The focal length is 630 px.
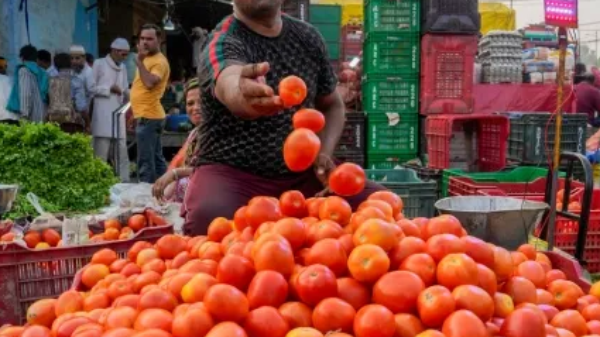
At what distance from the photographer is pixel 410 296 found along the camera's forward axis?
1750 millimetres

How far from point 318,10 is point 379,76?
13.0 ft

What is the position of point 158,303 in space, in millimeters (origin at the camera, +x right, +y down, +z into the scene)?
(-418, 402, 1870)

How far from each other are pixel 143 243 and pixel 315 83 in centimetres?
131

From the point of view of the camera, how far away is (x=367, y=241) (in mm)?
1946

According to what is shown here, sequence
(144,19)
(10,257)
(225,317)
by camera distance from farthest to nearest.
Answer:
1. (144,19)
2. (10,257)
3. (225,317)

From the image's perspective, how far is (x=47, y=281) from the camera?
403cm

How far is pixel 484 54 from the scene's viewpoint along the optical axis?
1202 cm

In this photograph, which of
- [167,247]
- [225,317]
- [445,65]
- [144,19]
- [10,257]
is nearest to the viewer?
[225,317]

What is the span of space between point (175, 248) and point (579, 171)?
642cm

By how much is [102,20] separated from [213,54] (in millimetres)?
13638

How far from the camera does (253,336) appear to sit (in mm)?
1673

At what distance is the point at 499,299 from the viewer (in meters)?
1.89

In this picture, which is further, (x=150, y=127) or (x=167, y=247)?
(x=150, y=127)

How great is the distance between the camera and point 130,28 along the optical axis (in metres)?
16.4

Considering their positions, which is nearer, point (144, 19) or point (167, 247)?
point (167, 247)

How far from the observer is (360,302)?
183 cm

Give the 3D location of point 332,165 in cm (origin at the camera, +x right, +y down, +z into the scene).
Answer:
(15, -1, 279)

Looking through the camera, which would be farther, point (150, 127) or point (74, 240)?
point (150, 127)

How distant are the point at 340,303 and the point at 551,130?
249 inches

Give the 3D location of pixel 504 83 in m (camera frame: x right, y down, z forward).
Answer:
(3.63, -1.50, 11.05)

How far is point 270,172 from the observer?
337 cm

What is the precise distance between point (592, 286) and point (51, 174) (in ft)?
22.6
